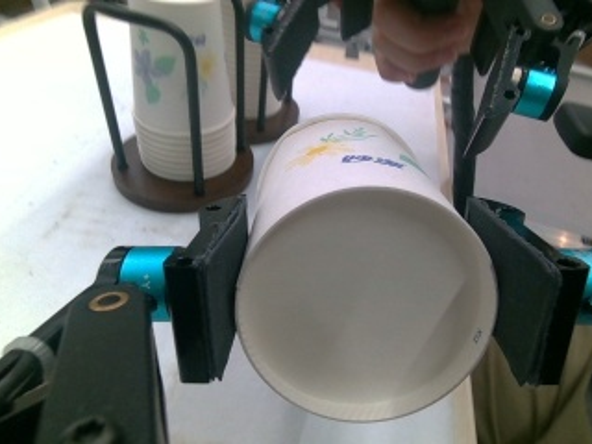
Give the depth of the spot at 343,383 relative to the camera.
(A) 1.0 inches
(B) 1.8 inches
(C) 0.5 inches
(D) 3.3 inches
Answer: D
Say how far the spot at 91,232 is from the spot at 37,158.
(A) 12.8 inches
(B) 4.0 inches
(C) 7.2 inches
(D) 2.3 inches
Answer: B
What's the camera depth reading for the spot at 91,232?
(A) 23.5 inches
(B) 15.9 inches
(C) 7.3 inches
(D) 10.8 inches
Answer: D
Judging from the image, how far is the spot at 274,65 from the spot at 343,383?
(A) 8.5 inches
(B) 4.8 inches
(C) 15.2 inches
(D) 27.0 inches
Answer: B
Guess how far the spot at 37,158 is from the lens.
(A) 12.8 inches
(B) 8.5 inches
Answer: A
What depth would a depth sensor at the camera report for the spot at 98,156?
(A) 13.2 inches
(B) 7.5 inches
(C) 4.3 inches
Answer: A
